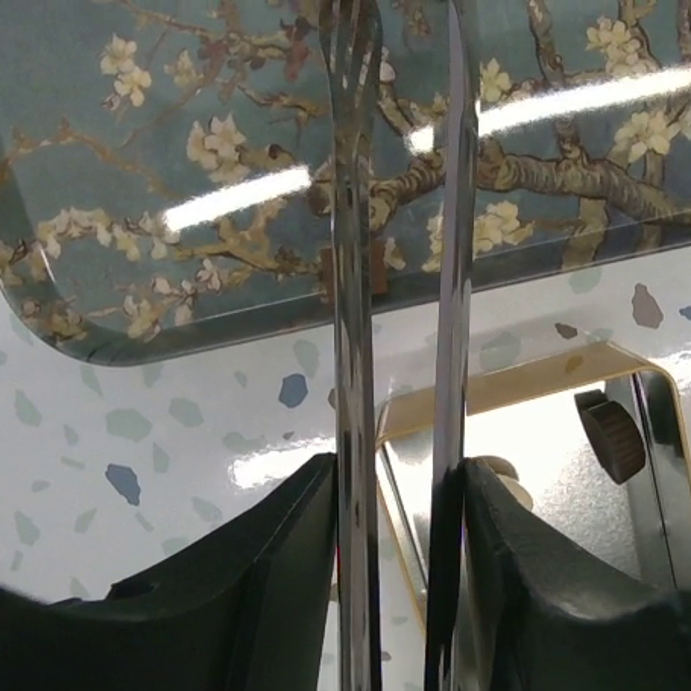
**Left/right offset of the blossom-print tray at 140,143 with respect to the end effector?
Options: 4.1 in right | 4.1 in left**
4.1 in left

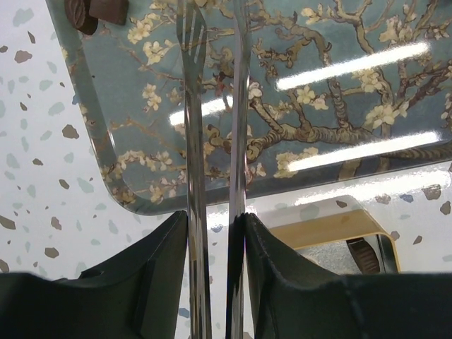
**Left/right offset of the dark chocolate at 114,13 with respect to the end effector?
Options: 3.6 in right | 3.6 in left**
3.6 in left

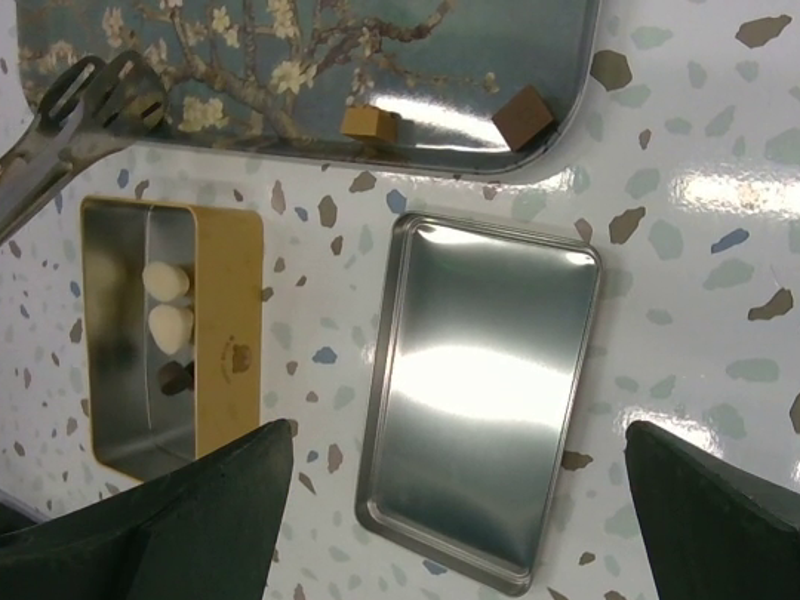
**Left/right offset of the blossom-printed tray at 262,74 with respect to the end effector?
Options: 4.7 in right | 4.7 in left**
4.7 in left

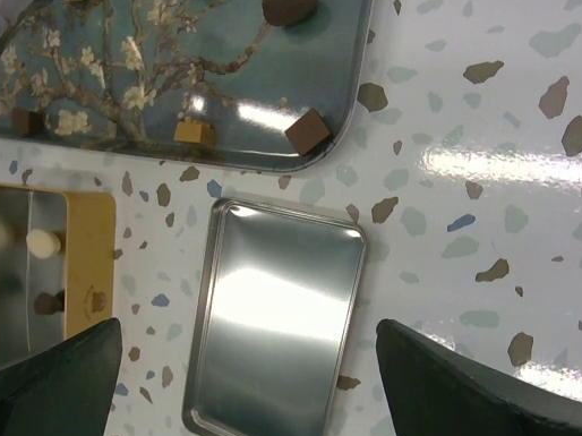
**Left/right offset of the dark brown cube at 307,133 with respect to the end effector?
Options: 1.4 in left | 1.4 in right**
1.4 in right

